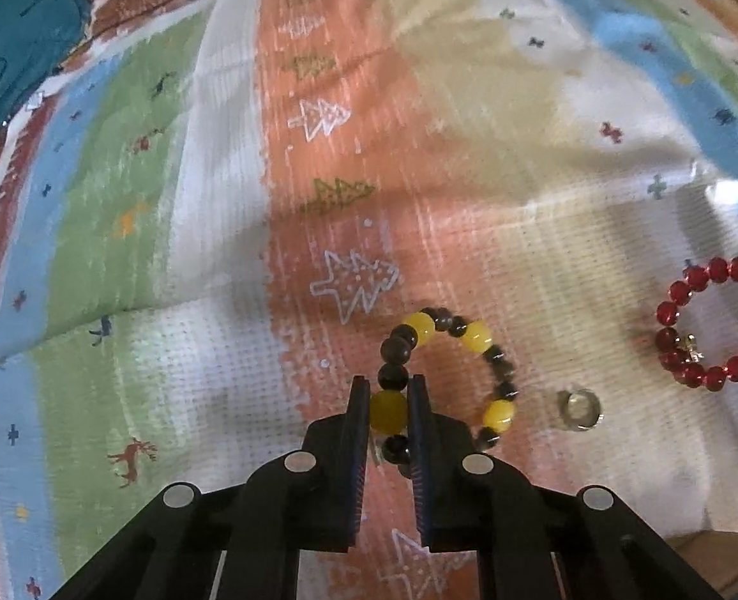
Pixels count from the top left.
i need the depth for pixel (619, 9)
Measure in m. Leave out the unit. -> 0.287
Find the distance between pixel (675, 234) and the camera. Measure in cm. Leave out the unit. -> 18.2
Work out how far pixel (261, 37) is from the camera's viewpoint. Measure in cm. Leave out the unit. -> 29.8
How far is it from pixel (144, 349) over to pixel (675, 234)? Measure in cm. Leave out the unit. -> 31.1
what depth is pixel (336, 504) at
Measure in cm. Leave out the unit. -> 6.7
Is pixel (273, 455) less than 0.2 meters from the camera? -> Yes
